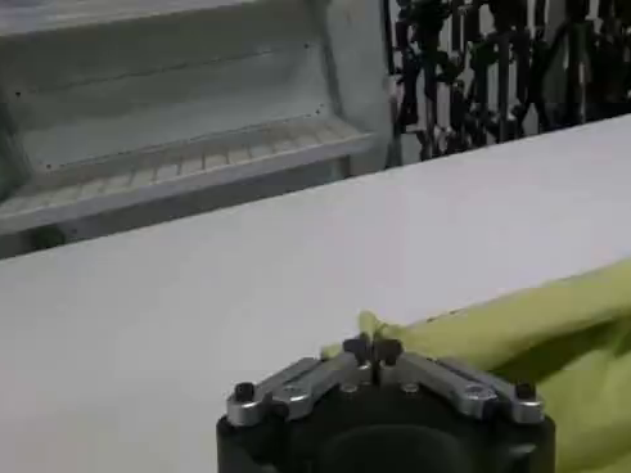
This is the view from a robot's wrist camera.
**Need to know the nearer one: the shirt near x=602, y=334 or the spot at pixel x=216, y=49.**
shirt near x=602, y=334

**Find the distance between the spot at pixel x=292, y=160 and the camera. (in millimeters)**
1029

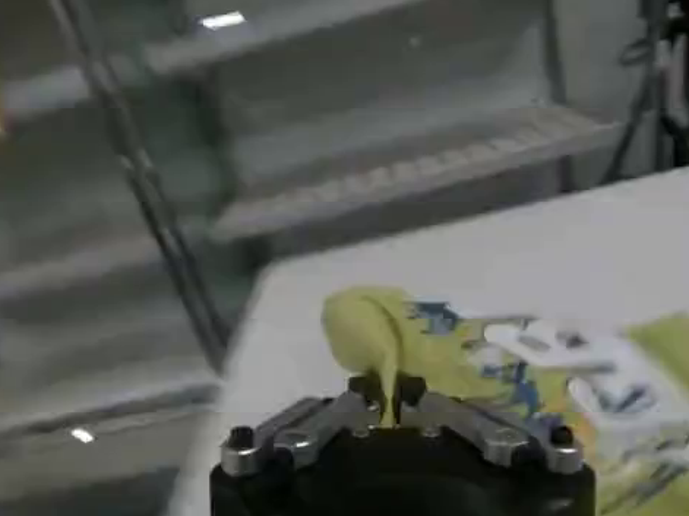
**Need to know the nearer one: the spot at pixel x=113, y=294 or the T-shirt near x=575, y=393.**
T-shirt near x=575, y=393

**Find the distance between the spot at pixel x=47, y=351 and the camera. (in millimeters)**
1605

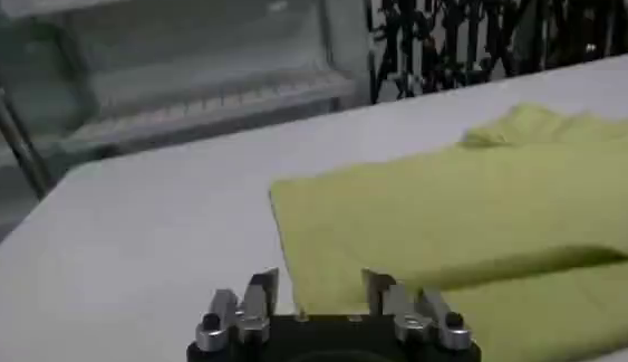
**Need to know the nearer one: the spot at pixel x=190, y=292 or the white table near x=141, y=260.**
spot at pixel x=190, y=292

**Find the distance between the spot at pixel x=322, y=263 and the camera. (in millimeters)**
329

